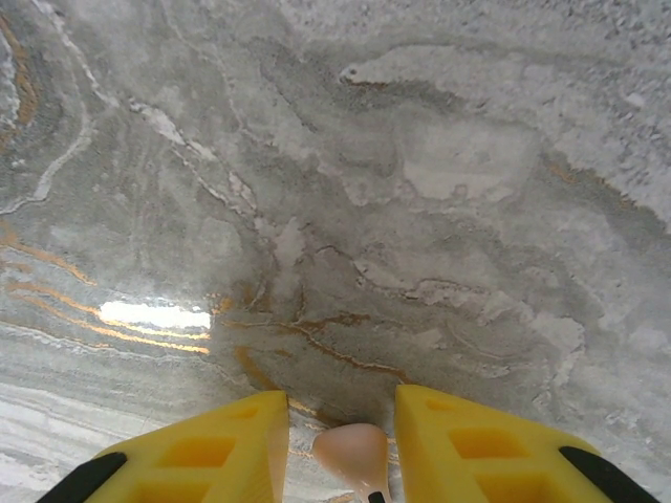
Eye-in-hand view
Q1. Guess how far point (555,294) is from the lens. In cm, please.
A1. Depth: 8.4 cm.

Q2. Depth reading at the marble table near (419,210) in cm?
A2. 7.9 cm or so.

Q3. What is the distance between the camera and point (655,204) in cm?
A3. Its depth is about 7.8 cm.

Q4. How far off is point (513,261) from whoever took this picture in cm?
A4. It's about 8.2 cm away.

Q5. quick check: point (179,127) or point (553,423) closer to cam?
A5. Pretty sure it's point (179,127).

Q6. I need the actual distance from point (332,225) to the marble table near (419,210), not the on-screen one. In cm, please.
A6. That's roughly 1.7 cm.

